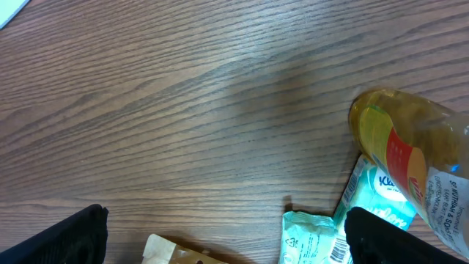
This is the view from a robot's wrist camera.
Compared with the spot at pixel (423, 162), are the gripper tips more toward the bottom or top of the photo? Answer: Bottom
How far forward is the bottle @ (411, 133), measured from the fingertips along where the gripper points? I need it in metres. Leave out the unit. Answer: 0.033
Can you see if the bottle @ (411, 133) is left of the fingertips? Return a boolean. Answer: False
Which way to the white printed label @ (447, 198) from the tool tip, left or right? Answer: right
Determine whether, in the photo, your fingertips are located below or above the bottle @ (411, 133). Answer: Below
